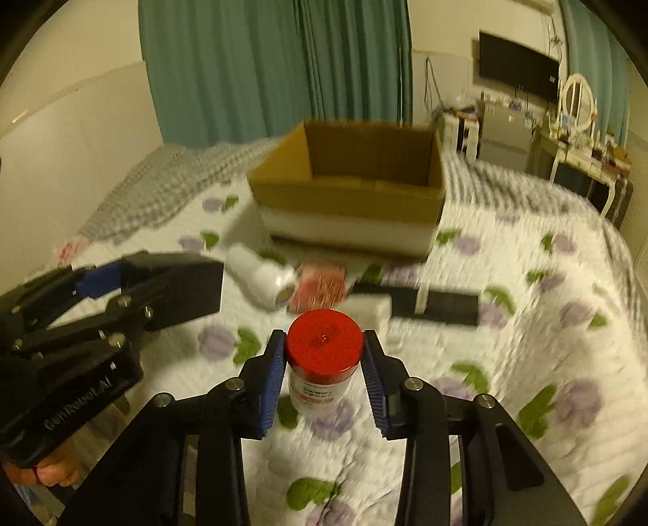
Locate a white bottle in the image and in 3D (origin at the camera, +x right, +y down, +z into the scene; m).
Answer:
[263, 279], at (-0.064, 0.008, 0.264)

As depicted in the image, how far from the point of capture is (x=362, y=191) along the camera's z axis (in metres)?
0.232

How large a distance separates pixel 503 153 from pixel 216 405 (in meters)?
2.017

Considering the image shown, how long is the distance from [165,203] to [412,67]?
212.1 centimetres

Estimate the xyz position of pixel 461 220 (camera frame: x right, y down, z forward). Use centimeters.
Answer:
(21.5, -8.0, 34.1)

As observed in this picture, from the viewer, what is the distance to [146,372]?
0.212m

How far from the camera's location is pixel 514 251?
0.946ft

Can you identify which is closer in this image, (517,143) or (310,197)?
(310,197)

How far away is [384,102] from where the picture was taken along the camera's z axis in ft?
5.847

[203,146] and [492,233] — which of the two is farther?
[203,146]

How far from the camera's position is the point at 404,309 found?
25.4 cm

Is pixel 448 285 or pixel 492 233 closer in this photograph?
pixel 448 285

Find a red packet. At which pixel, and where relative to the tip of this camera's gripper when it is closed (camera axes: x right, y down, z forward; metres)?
(322,285), offset (-0.002, -0.020, 0.169)

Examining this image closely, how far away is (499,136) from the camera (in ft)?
4.029

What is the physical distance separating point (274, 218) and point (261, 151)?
1.192ft

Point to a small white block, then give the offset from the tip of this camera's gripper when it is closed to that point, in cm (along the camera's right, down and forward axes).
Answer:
(371,308), offset (4.2, -0.3, 9.5)

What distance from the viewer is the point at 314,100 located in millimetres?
1911

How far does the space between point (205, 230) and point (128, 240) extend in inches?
5.15

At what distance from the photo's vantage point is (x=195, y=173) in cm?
48.0

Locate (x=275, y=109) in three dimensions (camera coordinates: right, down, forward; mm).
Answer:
(-354, -1186, 1521)

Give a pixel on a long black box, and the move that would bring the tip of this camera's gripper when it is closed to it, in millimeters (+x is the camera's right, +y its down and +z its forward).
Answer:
(442, 304), offset (123, -3, 112)
